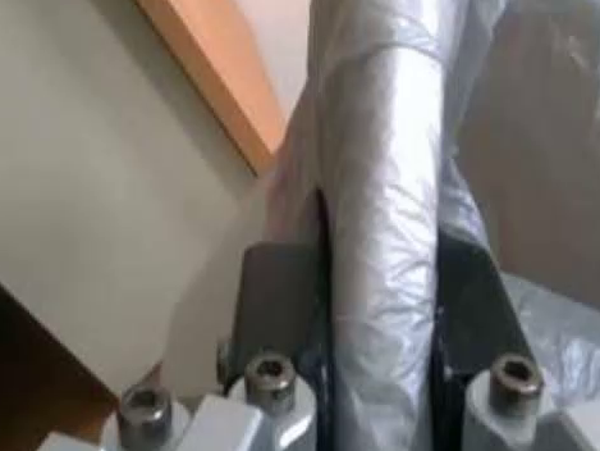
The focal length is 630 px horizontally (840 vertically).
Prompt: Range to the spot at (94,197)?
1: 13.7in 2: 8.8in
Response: 1

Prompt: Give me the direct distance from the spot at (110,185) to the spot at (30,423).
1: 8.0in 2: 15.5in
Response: 1

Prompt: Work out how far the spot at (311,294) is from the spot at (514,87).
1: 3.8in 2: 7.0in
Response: 1

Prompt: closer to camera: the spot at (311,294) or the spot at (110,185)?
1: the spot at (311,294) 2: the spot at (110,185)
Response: 1

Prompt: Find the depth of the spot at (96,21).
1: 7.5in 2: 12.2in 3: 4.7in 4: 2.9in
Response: 2

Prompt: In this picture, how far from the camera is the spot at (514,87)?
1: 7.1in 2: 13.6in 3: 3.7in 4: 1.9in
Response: 1

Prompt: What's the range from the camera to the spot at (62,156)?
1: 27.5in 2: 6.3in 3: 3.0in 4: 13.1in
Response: 4

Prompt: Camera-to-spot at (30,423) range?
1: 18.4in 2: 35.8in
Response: 1

